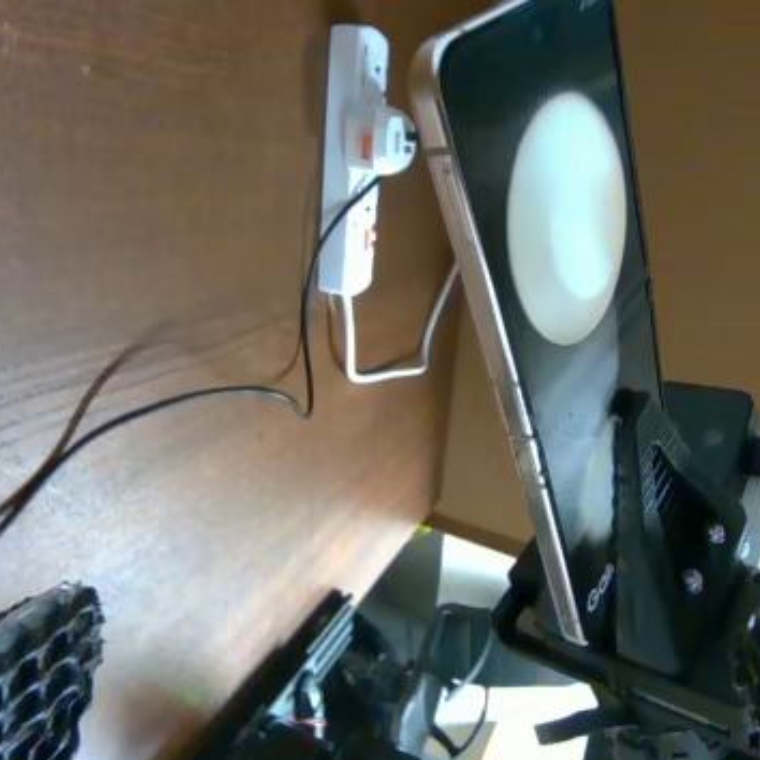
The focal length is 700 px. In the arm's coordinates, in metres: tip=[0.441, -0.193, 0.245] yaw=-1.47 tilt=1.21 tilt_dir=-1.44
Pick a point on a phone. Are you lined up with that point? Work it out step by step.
Phone: at (516, 86)
Spot straight below the gripper: left of the image
Gap right in the image ~ 0.075 m
Gap up in the image ~ 0.068 m
Image right, in the arm's axes = (cos(yaw), sin(yaw)) = (cos(-1.47), sin(-1.47)) = (0.101, -0.995)
Image up, in the arm's axes = (-sin(yaw), cos(yaw)) = (0.995, 0.101)
Move = gap right * image right + gap up * image up = 0.075 * (0.101, -0.995) + 0.068 * (0.995, 0.101) = (0.075, -0.068) m
Target = tip + move = (0.441, -0.193) + (0.075, -0.068) = (0.516, -0.261) m
Distance to move = sqrt(0.075**2 + (-0.068)**2) = 0.101 m
Lined up (within 0.02 m)? 0.101 >= 0.02, so no
